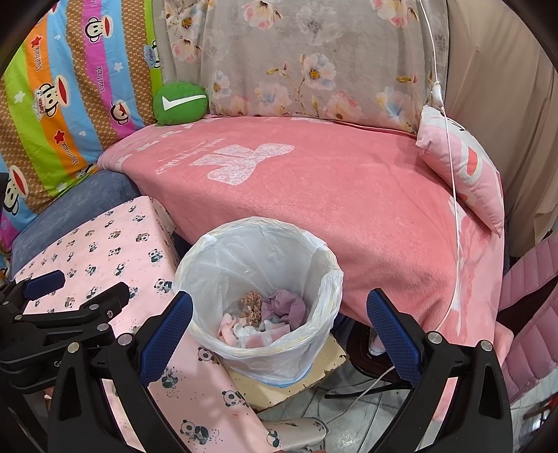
**The point at column 125, row 85: less than 36 centimeters from camera? Reply YES or NO.**
NO

**Along the viewing direction, how far away is the point at column 452, row 133?**
around 39.3 centimeters

**Quick sanity check: the point at column 119, row 301 more than 5 centimeters out from the camera? Reply YES or NO.**
YES

**Which of these two is further from the camera: the point at column 361, row 393, the point at column 331, row 194?**
the point at column 361, row 393

**Can you tell how far the point at column 317, row 117 is from the camera?**
around 87.4 centimeters

**Looking at this photo, what's the depth of the point at column 425, row 140?**
around 39.7 centimeters

